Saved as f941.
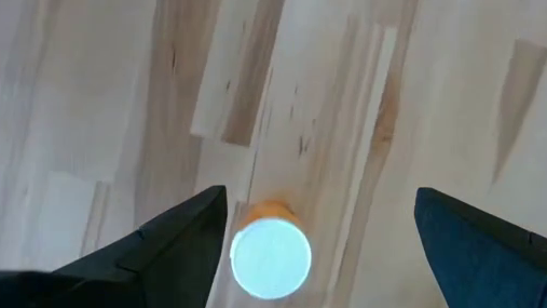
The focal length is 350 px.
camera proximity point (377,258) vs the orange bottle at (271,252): The orange bottle at (271,252)
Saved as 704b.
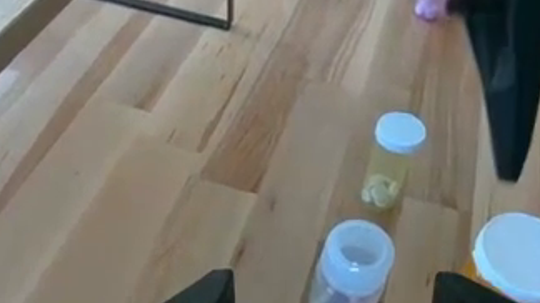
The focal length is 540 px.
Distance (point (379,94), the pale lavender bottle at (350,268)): 200 mm
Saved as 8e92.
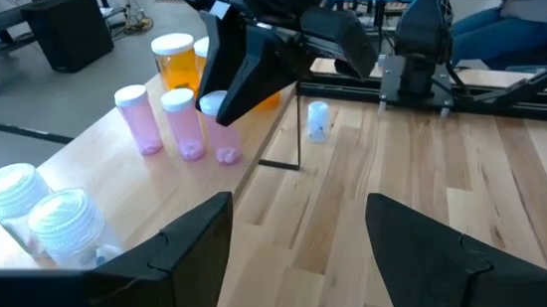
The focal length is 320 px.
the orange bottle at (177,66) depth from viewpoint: 350 mm
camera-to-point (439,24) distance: 506 mm
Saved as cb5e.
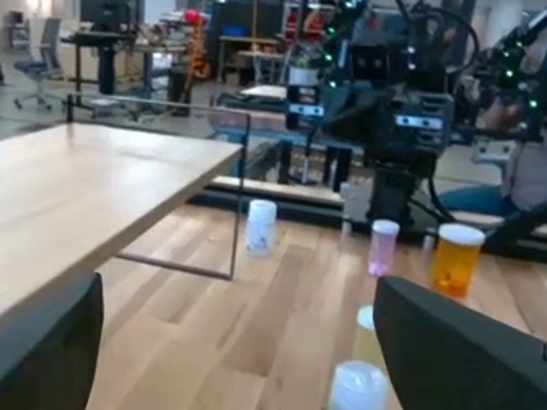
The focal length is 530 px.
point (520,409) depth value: 72 mm
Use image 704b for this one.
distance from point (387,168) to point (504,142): 104 mm
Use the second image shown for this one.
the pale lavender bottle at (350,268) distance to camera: 235 mm
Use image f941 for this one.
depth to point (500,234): 72 mm
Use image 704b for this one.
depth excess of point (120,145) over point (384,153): 58 mm
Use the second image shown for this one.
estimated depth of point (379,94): 405 mm
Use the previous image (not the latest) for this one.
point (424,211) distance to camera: 409 mm
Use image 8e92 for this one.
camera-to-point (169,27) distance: 3810 mm
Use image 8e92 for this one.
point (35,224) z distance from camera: 170 mm
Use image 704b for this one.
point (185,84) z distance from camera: 400 mm
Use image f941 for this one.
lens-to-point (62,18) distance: 250 mm
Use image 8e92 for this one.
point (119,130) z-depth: 342 mm
